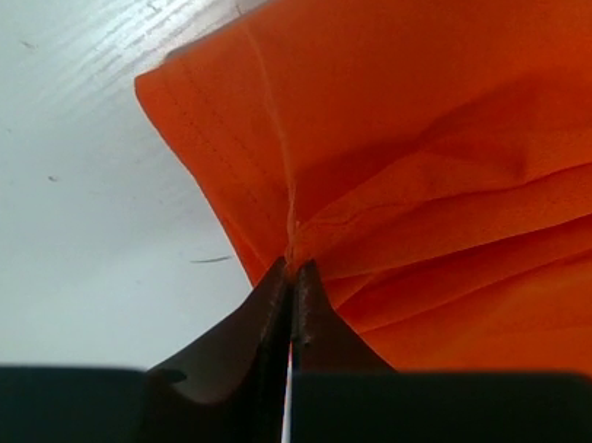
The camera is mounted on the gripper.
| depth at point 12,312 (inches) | 9 |
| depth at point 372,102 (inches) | 6 |
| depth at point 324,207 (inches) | 7 |
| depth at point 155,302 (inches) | 8 |
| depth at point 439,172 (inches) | 7 |
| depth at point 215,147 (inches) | 7 |
